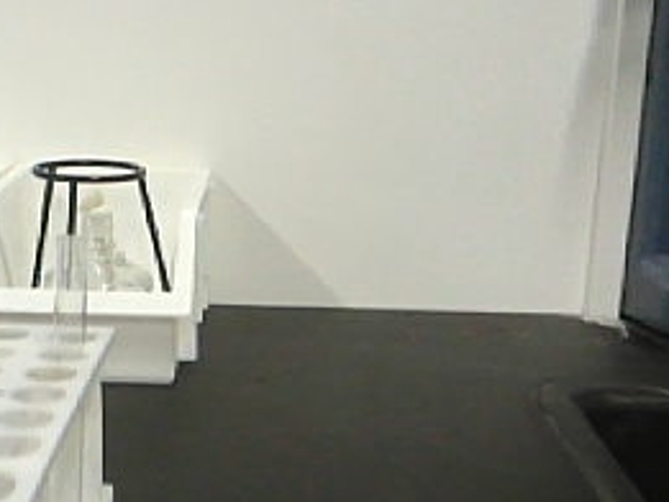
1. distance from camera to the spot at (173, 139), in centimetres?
That's 101.6 cm.
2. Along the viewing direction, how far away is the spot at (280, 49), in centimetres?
I'd say 100.5 cm.
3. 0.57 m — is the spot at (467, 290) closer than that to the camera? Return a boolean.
False
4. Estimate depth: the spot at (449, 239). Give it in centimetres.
I'd estimate 104.4 cm.
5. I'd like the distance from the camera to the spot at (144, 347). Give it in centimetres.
Somewhere near 82.4 cm.
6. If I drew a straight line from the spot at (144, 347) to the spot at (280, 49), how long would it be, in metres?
Just about 0.296 m.
